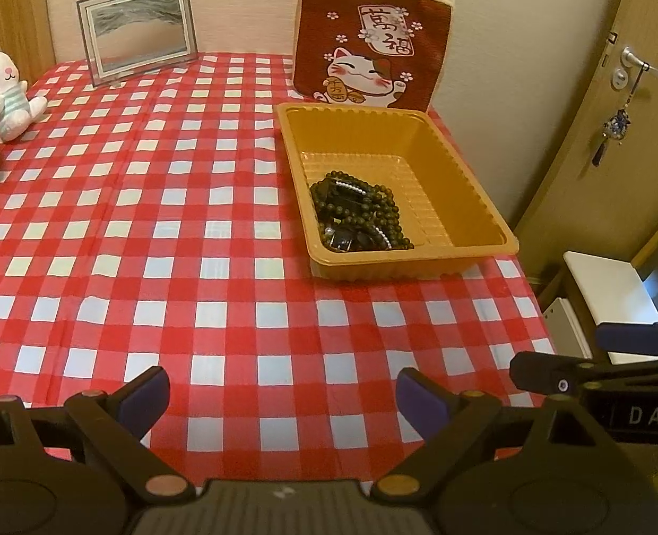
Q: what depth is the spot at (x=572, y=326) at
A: Its depth is about 93.5 cm.
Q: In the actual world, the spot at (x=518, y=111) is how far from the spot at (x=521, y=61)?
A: I'd say 14.1 cm.
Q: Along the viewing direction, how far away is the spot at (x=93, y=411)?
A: It's about 7.7 cm away.
